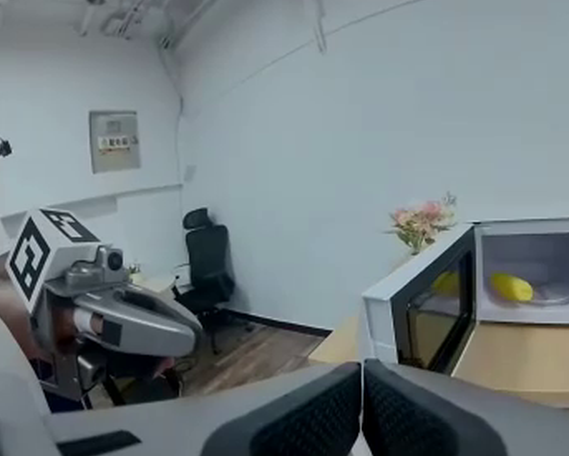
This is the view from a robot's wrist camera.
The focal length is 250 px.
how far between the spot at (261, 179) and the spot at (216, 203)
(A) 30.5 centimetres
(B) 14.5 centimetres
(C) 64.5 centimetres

C

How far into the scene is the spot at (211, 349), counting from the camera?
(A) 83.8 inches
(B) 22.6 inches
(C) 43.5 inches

A

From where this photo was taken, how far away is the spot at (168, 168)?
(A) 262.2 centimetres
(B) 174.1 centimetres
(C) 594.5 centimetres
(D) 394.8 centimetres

A

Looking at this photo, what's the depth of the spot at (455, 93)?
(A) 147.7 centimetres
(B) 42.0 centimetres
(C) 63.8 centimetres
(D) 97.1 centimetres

D

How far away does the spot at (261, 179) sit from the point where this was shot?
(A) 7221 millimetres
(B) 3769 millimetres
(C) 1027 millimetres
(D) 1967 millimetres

D

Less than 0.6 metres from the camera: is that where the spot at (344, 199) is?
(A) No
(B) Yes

A

